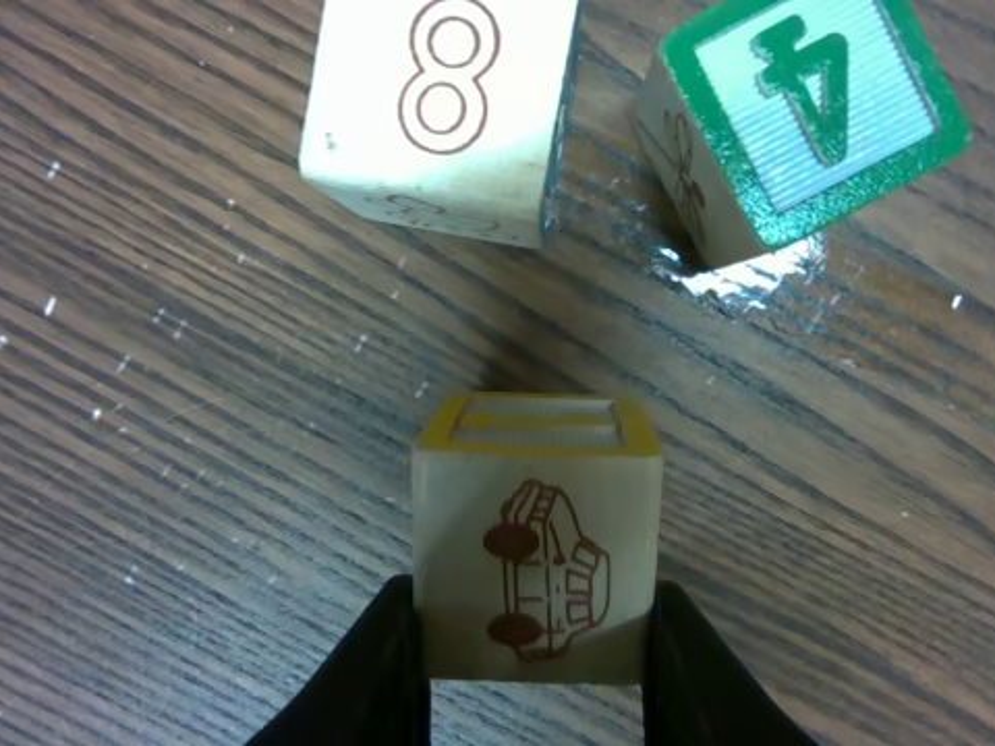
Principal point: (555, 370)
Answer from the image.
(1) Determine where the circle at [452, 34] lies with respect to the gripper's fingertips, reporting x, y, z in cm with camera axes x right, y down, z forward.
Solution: [-1.2, -7.5, -1.5]
